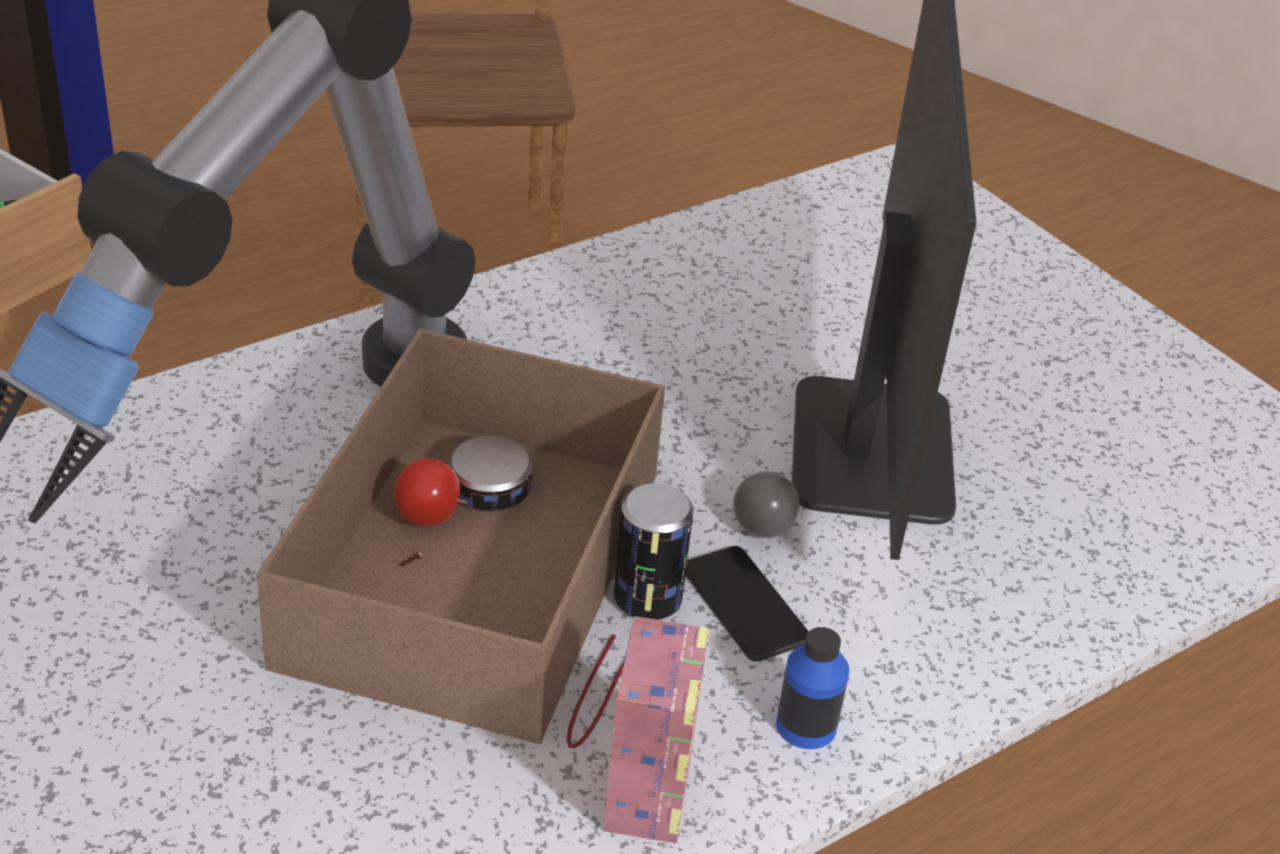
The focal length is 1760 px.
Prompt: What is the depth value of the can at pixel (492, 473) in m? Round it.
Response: 1.7

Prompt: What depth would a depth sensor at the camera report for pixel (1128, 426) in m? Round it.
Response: 1.9

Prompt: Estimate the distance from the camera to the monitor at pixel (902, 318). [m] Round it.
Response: 1.7

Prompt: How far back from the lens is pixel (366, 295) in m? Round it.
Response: 3.6

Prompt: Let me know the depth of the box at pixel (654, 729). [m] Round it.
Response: 1.4

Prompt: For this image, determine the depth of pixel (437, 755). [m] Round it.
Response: 1.5

